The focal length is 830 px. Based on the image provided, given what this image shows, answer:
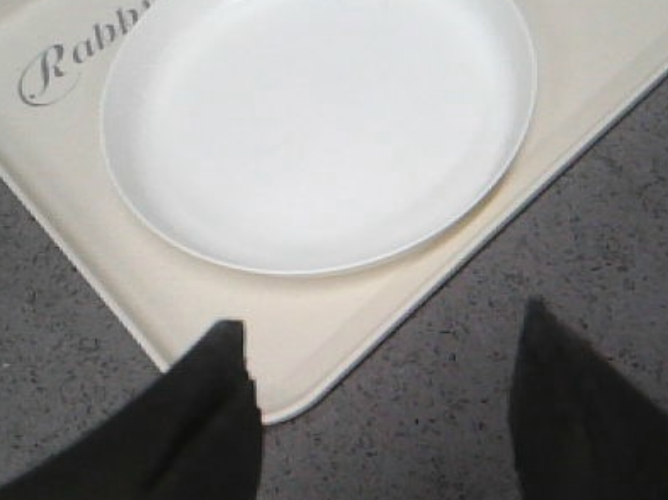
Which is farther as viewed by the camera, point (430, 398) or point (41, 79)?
point (41, 79)

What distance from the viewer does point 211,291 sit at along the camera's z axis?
13.04 inches

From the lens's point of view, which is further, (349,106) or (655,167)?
(349,106)

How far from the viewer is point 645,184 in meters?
0.323

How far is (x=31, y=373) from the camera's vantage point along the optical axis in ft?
1.081

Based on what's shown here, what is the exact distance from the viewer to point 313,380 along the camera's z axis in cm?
30.7

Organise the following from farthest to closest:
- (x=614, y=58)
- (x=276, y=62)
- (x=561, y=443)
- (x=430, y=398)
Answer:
1. (x=276, y=62)
2. (x=614, y=58)
3. (x=430, y=398)
4. (x=561, y=443)

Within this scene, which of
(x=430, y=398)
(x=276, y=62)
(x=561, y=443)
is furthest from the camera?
(x=276, y=62)

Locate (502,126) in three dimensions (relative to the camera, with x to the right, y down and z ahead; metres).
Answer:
(0.070, -0.051, 0.339)

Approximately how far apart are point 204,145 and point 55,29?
115 millimetres

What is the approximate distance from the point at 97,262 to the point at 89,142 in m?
0.065

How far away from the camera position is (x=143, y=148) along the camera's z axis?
362 mm

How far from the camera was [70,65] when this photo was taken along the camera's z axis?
403 millimetres

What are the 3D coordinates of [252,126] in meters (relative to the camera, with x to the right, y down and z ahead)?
(-0.036, -0.054, 0.366)

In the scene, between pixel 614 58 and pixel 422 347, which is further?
pixel 614 58

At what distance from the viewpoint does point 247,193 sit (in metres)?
0.349

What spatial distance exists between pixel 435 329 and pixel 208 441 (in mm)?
222

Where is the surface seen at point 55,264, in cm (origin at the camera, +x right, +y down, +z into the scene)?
(-11.3, 0.5, 35.1)

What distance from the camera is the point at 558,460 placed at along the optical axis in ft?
0.334

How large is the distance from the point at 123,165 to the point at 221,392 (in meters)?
0.264

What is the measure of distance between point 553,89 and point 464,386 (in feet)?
0.450

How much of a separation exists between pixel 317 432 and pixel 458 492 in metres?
0.053

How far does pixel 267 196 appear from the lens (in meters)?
0.346
